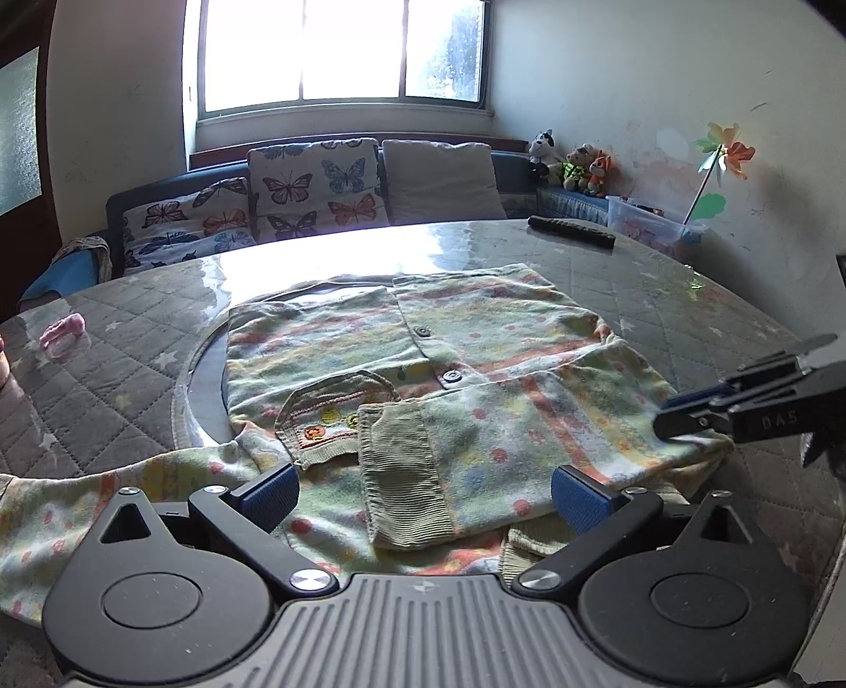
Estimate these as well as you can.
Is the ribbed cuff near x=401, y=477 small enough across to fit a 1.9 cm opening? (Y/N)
N.
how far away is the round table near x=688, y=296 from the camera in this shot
466 mm.
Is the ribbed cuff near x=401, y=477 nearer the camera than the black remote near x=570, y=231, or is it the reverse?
The ribbed cuff.
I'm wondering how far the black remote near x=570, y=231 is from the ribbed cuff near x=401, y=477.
606 mm.
